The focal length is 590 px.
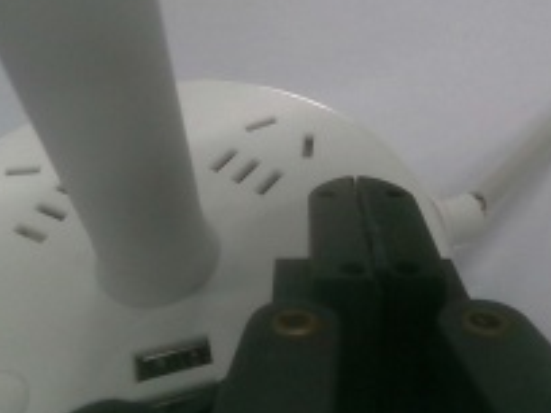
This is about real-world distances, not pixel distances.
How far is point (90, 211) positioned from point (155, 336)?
0.99 inches

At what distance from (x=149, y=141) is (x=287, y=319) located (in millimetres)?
35

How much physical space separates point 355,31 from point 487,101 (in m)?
0.056

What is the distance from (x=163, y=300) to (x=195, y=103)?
0.186 ft

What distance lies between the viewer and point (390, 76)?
19.3 cm

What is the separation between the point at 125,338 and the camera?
0.343 feet

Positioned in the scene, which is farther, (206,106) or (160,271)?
(206,106)

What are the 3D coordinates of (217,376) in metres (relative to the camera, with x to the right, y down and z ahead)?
(-0.010, 0.028, 0.098)

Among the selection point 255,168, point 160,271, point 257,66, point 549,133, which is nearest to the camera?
point 160,271

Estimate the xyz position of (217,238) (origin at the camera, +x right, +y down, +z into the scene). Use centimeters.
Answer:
(-1.1, 0.6, 11.6)

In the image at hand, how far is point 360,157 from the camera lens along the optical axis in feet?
0.427

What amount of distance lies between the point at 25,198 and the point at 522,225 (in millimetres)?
121

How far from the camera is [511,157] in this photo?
164 millimetres

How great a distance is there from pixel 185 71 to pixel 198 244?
0.356ft

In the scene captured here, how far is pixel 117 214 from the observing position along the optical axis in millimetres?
95

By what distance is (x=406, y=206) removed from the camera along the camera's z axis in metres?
0.098

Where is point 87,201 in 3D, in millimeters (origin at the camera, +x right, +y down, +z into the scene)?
(-29, -1, 93)

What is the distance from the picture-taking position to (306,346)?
0.063 meters

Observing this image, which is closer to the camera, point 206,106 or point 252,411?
point 252,411

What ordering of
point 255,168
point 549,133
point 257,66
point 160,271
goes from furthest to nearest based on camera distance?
1. point 257,66
2. point 549,133
3. point 255,168
4. point 160,271

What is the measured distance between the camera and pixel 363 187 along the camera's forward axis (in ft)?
0.342

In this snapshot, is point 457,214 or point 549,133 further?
point 549,133

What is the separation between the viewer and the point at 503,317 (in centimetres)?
7.1
